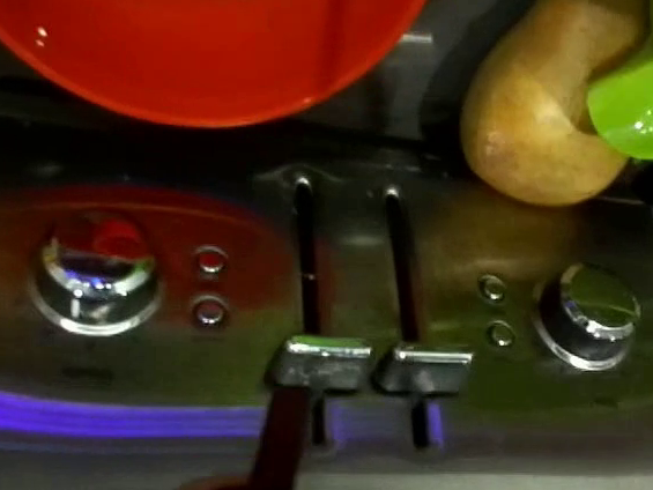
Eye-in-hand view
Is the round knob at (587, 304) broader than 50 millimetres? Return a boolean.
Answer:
false
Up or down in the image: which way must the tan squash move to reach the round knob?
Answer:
down
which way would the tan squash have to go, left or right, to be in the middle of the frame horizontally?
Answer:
left
